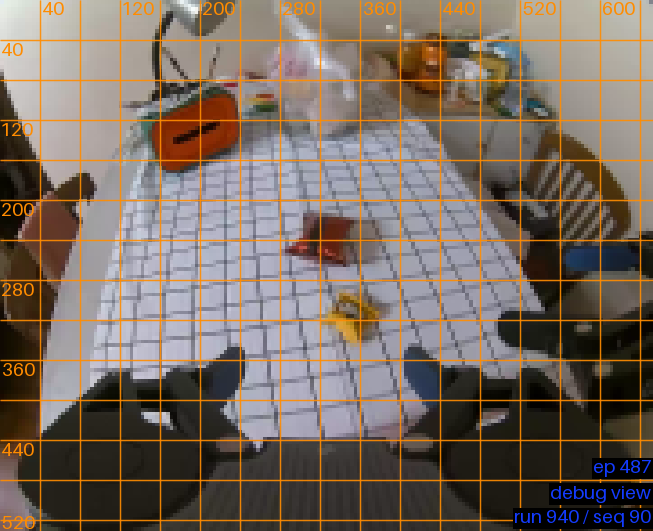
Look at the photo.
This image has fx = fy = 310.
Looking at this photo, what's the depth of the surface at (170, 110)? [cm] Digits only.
47.4

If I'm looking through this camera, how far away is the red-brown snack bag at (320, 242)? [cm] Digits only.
41.5

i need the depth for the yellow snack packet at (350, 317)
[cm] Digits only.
37.0

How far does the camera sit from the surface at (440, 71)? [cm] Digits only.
72.9

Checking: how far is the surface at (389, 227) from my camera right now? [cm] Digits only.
49.3

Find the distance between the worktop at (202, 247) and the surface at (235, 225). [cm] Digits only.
6.5

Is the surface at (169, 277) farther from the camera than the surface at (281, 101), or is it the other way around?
surface at (281, 101)

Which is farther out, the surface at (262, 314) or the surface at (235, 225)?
surface at (235, 225)

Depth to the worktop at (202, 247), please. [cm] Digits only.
46.6

